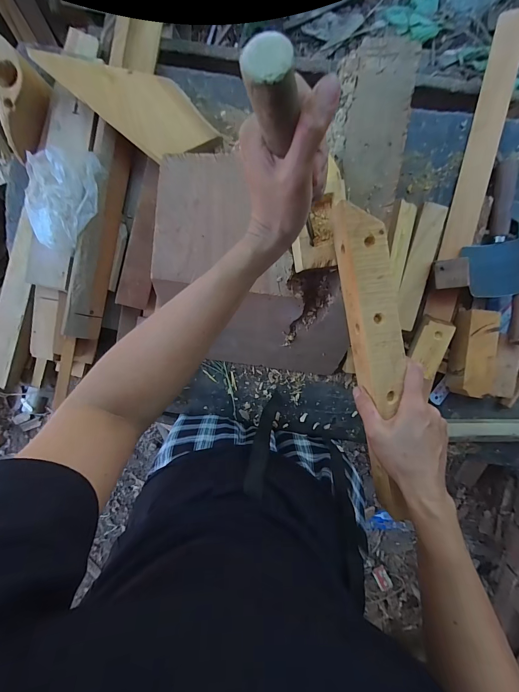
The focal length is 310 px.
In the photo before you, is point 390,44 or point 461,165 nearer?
point 390,44

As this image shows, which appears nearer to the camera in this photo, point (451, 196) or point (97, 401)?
point (97, 401)

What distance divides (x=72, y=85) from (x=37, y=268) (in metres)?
0.28

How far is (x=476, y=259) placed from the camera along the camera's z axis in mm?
589

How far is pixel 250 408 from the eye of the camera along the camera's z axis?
2.070ft

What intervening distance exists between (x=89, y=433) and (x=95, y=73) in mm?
537

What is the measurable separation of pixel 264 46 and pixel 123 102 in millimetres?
431

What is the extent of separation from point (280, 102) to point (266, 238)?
96 mm

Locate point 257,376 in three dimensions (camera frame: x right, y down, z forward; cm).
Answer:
(-0.5, 6.1, 62.6)

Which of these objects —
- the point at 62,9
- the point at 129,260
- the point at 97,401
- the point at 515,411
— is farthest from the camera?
the point at 62,9

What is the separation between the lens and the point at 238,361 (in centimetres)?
62.2

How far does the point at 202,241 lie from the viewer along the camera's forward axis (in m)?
0.43

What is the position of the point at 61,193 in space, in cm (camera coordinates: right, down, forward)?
(-30.6, -23.5, 48.0)

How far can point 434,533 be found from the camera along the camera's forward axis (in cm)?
29.3

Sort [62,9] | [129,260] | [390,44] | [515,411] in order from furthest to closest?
[62,9]
[515,411]
[129,260]
[390,44]

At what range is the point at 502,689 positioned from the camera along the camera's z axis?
24.8 cm

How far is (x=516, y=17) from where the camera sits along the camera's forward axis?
1.647 feet

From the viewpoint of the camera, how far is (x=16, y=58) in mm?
458

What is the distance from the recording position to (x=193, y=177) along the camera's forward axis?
41.7 cm

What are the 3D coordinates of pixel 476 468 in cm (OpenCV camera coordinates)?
(86.4, 48.7, 123.6)

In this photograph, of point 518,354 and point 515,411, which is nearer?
point 518,354

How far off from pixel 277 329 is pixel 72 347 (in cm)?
36.4

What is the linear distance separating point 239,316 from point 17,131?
45.4 centimetres
